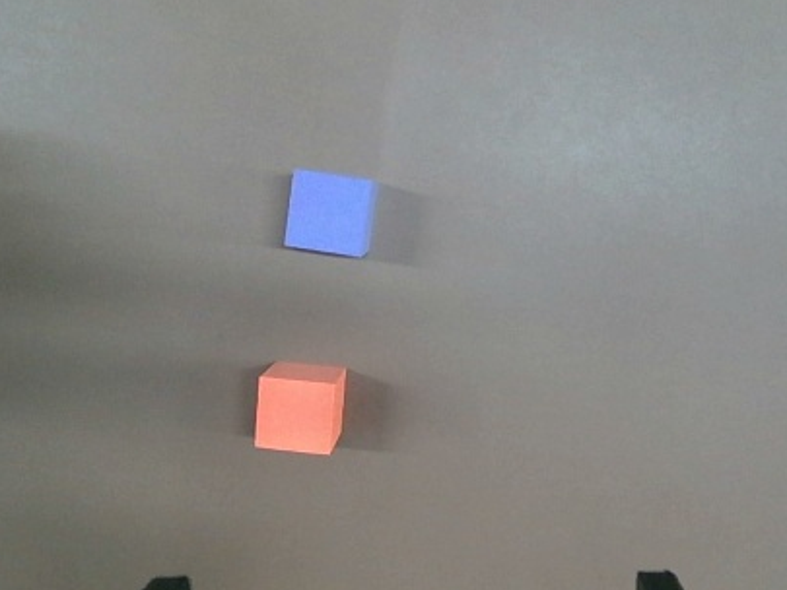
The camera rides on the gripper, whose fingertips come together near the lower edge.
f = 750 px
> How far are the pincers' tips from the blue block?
I'd put it at 44.9 centimetres.
